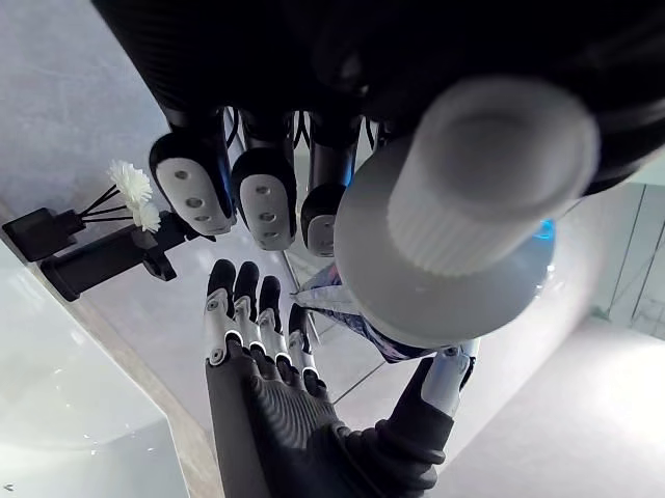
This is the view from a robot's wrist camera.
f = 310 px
Q: How far back from the lens is the white cap at [504, 149]?
A: 4.5 centimeters
Q: gripper aperture needed for the white cap at [504, 149]?
A: 2.6 centimeters
